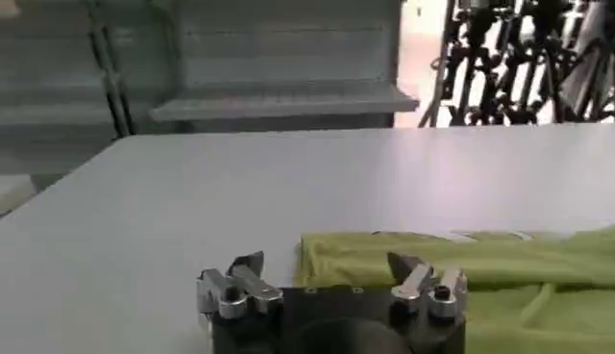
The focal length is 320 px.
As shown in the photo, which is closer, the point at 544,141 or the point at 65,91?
the point at 544,141

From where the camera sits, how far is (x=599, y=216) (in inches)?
13.29

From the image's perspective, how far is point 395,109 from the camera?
41.89 inches

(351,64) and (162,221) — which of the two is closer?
(162,221)

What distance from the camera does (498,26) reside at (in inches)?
42.36

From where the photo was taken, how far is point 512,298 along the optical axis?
24.1 cm

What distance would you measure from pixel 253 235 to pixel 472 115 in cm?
109.1

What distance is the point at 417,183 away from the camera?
0.41 metres

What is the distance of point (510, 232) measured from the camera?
31.6cm

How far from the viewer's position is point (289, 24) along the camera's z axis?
1263 millimetres

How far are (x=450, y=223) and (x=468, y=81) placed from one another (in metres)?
1.01

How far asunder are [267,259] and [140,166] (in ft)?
0.98

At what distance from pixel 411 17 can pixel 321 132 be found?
0.98m

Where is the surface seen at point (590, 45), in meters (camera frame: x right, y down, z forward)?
(1.104, -0.528, 1.236)

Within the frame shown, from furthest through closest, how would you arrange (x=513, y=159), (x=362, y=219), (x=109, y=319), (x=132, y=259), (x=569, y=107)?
(x=569, y=107) → (x=513, y=159) → (x=362, y=219) → (x=132, y=259) → (x=109, y=319)

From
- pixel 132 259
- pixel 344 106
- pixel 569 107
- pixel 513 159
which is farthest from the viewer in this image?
pixel 569 107

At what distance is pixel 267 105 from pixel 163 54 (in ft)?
1.60

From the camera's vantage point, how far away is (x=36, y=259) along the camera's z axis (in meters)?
0.29

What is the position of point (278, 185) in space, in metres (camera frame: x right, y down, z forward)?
(-0.040, 0.006, 0.417)

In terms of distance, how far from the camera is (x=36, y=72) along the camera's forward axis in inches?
49.57

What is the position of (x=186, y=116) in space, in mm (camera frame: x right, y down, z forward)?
(-401, -211, 1044)

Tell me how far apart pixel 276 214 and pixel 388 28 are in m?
1.20

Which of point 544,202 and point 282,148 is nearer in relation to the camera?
point 544,202
